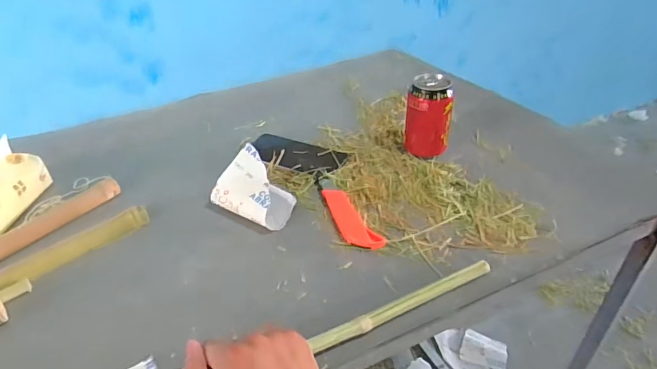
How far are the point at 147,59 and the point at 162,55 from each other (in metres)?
0.044

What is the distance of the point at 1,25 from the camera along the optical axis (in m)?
1.053

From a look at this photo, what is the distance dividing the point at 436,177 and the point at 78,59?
1.018 metres

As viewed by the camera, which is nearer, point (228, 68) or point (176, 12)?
point (176, 12)

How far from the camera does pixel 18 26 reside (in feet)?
3.498

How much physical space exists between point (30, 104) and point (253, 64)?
64.0cm

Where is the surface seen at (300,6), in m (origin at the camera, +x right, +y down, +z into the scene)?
(-0.088, -0.543, 1.371)

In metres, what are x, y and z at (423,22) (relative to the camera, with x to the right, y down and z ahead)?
(0.337, -0.579, 1.636)

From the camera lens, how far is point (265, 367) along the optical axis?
359 millimetres

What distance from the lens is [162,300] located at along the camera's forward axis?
49.4 centimetres

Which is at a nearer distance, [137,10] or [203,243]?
[203,243]

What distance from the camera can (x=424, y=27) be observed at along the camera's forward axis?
165.0cm

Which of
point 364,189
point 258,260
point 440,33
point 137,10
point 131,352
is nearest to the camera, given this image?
point 131,352

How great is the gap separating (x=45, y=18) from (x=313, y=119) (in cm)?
79.5

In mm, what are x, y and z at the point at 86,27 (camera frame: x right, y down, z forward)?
(-631, -411, 1133)

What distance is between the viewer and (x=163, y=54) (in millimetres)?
1279

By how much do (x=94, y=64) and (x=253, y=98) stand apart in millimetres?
616

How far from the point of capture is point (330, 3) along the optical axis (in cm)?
142.1

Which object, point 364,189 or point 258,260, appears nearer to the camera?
point 258,260

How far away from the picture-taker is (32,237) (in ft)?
1.871

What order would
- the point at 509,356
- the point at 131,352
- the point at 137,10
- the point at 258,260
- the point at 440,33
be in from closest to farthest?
1. the point at 131,352
2. the point at 258,260
3. the point at 137,10
4. the point at 509,356
5. the point at 440,33

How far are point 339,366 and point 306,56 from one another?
4.027ft

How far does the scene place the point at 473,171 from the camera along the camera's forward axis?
26.02 inches
